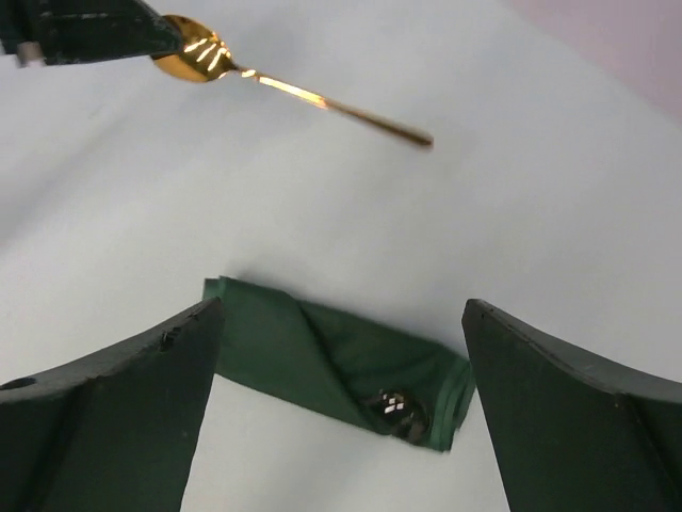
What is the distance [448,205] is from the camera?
15.90 inches

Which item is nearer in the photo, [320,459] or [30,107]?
[320,459]

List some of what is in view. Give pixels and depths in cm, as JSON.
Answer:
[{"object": "narrow case", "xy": [320, 352], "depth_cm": 37.8}]

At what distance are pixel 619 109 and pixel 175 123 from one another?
46.1 cm

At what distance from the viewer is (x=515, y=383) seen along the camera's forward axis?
0.344ft

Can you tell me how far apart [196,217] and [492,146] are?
31.1 cm

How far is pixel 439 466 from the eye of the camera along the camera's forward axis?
1.179ft

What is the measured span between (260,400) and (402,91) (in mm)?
341

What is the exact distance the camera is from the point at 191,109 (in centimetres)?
46.8

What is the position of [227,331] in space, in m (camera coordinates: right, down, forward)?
(-0.111, 0.067, 0.389)

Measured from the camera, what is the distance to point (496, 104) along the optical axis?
416mm

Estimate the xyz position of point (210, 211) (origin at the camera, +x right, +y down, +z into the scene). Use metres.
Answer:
(-0.143, -0.050, 0.439)

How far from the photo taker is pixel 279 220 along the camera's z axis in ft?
1.398

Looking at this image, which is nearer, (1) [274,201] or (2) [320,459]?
(2) [320,459]

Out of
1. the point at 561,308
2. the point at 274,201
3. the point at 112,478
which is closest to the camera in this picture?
the point at 112,478

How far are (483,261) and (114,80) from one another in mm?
470

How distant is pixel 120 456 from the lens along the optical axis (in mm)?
83

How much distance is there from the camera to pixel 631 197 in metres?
0.380
